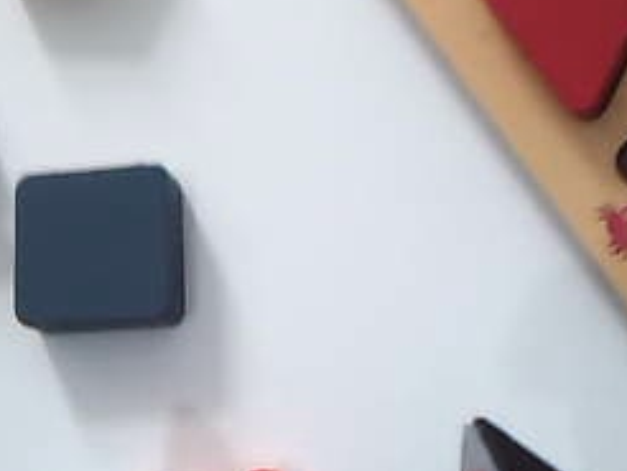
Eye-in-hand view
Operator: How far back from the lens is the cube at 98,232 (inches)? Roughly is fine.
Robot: 9 in
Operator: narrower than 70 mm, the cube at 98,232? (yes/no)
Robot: yes
